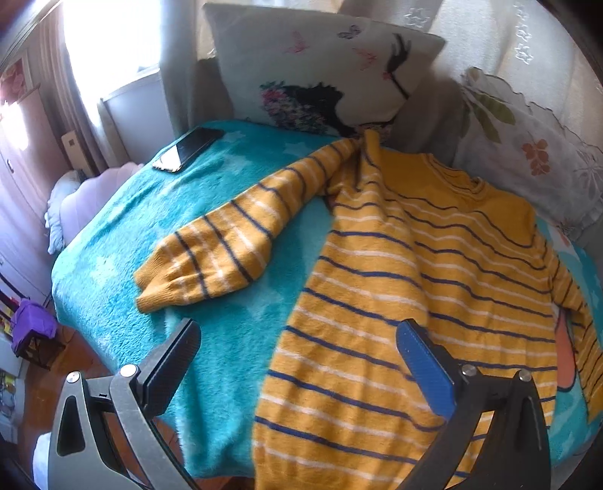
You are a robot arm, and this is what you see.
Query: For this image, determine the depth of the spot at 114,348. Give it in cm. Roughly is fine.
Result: 17 cm.
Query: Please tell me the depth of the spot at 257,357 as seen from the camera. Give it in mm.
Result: 180 mm.
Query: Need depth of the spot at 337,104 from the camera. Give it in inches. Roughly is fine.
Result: 12 in.
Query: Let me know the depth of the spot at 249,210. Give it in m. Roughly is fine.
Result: 0.26 m.
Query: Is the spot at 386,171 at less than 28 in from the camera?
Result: Yes.
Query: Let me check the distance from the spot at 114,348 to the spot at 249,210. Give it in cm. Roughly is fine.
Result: 22 cm.
